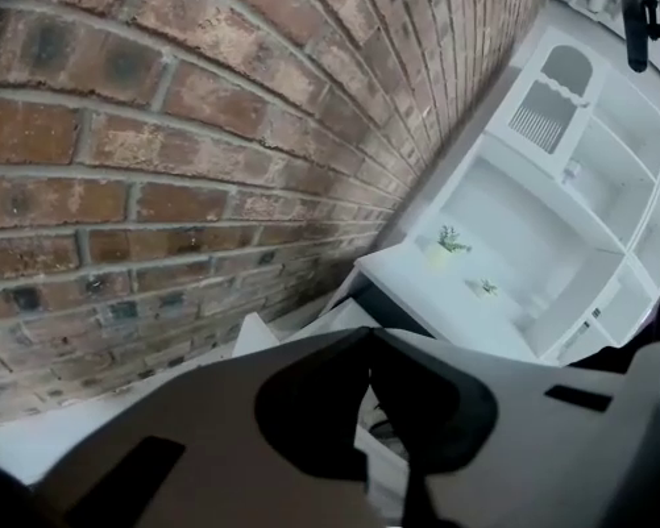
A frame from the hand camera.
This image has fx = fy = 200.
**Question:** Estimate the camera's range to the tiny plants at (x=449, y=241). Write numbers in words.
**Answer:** Seventy centimetres

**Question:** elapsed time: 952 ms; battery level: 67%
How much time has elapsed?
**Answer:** The elapsed time is 952 ms.

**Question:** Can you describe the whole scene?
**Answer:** The view is tilted, with a reddish-brown brick-patterned wall filling much of the left and top. On the right is a white piece of furniture with shelves, a small door and two little green plants. The dark and grey parts of a gripper fill the bottom of the picture.

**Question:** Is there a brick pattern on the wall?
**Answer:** Yes, there is.

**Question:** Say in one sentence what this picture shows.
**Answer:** A tilted, wide-angle view from a gripper shows a brick-patterned wall next to a white cabinet with shelves and small plants.

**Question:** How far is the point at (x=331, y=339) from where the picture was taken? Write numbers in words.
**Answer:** Ten centimetres

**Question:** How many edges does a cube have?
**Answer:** Twelve edges

